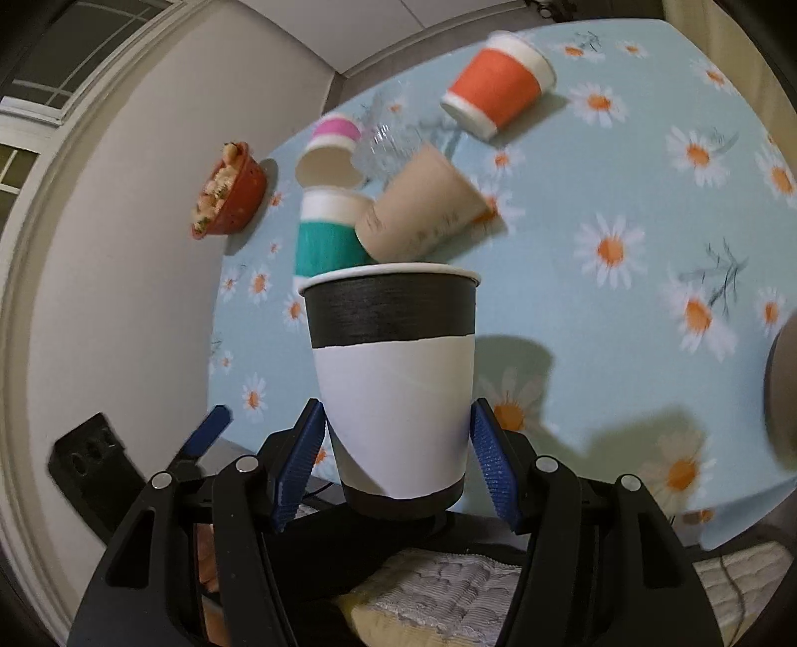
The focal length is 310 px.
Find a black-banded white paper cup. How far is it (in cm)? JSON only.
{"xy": [391, 329], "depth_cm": 9.2}
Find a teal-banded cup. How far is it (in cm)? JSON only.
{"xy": [328, 243], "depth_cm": 23.4}
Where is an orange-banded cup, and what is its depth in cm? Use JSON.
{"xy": [491, 106], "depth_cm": 18.4}
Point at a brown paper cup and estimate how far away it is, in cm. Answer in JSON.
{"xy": [430, 200], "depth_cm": 18.5}
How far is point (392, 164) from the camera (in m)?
0.23
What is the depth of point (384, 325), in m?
0.09
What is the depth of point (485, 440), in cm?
9.6
